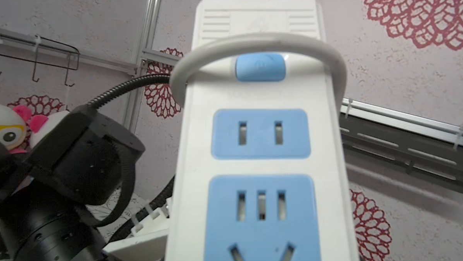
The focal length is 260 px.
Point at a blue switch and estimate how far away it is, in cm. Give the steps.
Position in the image: (259, 68)
Edge pixels: (235, 67), (285, 67)
Apparent size = 285 - 235 = 50 px
Real size ≈ 2.1 cm
Depth = focal length · real size / apparent size = 260 · 2.1 / 50 = 10.9 cm
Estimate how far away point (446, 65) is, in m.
0.500
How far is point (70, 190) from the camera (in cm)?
20.9
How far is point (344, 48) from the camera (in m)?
0.589
